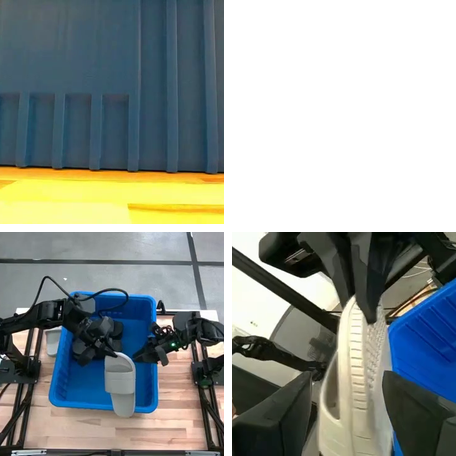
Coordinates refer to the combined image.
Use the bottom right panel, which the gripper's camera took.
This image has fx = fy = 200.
Measure how far the slide at (354, 363) is from the gripper's fingertips. Tell me briefly.
From the end effector fingertips to the slide at (354, 363) it is 2.1 cm.
